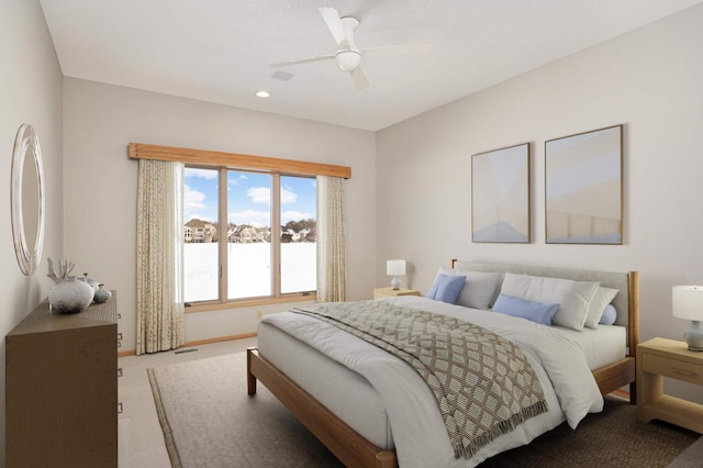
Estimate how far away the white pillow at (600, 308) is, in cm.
309.6
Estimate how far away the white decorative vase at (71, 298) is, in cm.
221.7
